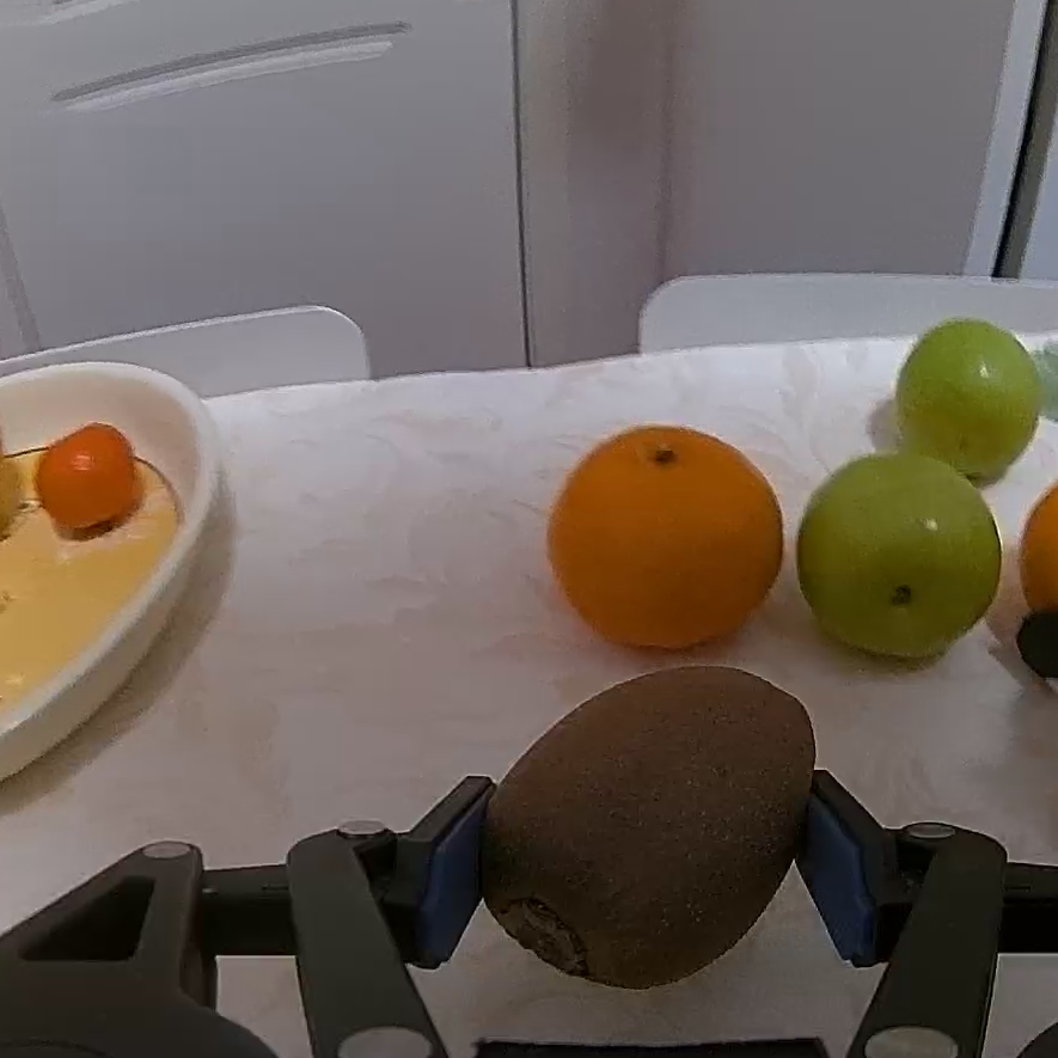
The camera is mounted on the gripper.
Answer false or true: the small orange seen at <664, 526> is to the right of the green fruit seen at <897, 554>. false
Sweeping your gaze up the frame from its lower edge, which would you notice first, the small orange seen at <664, 526> or the brown kiwi seen at <644, 829>? the brown kiwi
Sweeping a vertical line from the image's left edge toward its right, would it reach the small orange seen at <664, 526> before the green fruit seen at <897, 554>? yes
A person stands in front of the camera, facing it. Which of their hands, left or right, is nearer to the white bowl seen at <166, 423>? right
If the white bowl seen at <166, 423> were shoved to the right across the picture, would it head toward the edge or the middle? the middle
Towing the small orange seen at <664, 526> and the brown kiwi seen at <644, 829> away from the lens together, is the small orange seen at <664, 526> the trailing one? no
